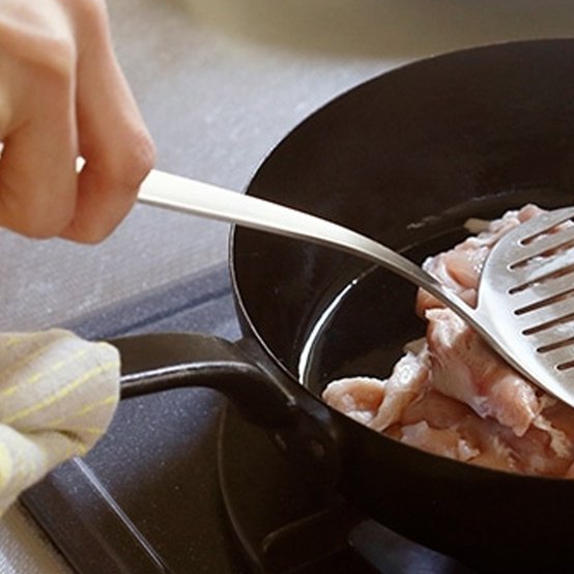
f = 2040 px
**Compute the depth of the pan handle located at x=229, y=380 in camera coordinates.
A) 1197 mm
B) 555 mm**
B)

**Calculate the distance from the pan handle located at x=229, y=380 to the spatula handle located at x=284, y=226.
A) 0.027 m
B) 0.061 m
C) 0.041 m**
B)

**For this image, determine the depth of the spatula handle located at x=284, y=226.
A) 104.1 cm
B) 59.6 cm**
B)

